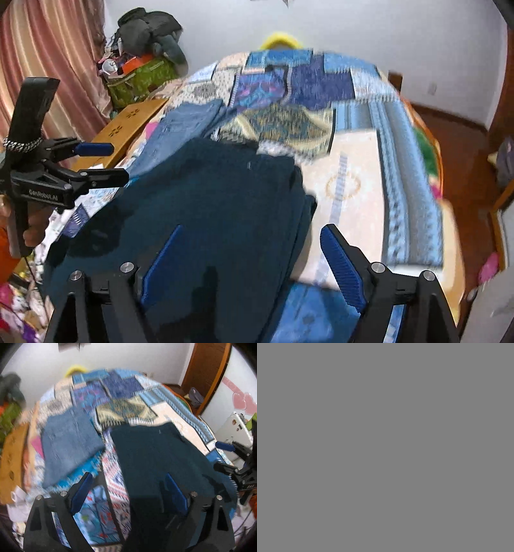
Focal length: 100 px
Query: i need the depth for the point at (133, 389)
Use cm. A rough figure will do.
Result: 48 centimetres
Query: Which one is more distant from the lens: the patterned bedspread @ (122, 396) or the point at (45, 429)?
Result: the patterned bedspread @ (122, 396)
Query: How far from the camera would you say the point at (46, 443) is, in cm? A rough figure will do.
Result: 25 centimetres
Query: What's the camera depth reading for the point at (56, 437), in cm? A rough figure will do.
Result: 27 centimetres
Query: nearer the camera? the point at (207, 437) or the point at (192, 378)
Result: the point at (207, 437)
Query: Let me know the depth of the point at (181, 374). Use cm. A rough figure will do.
Result: 153 centimetres
